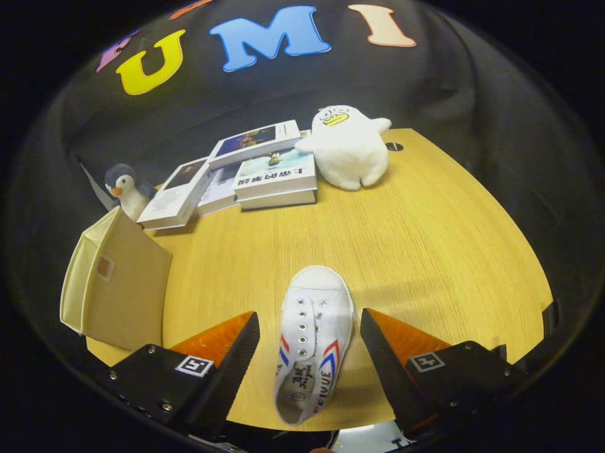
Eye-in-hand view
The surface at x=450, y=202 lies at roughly 33.2 cm from the camera.
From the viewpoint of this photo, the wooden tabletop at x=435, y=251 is 27.2 cm away.
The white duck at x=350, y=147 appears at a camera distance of 34.2 cm.
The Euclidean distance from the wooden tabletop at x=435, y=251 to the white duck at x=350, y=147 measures 25.1 cm.
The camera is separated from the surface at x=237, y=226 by 40.6 cm.
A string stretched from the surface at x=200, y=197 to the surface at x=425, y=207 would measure 50.5 cm.
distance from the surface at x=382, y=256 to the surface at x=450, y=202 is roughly 20.8 cm
